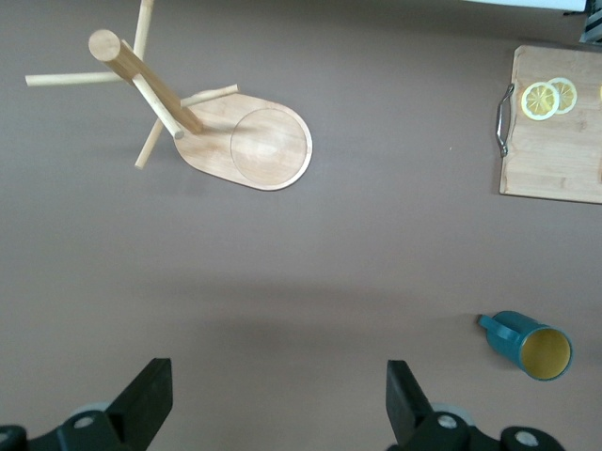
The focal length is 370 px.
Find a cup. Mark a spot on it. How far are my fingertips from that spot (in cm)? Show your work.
Where the fingertips would meet: at (281, 367), depth ≈ 16.4 cm
Cup: at (538, 347), depth ≈ 56.3 cm
Ahead = object depth - fingertip depth = 56.3 - 16.4 = 39.9 cm
Right of the fingertips ≈ 37.6 cm
Down from the fingertips ≈ 12.1 cm
Straight-line distance = √(ahead² + right² + down²) = √(39.9² + 37.6² + 12.1²) = 56.1 cm
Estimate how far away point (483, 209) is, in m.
0.600
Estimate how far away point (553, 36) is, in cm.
58.0
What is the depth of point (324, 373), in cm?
60.6
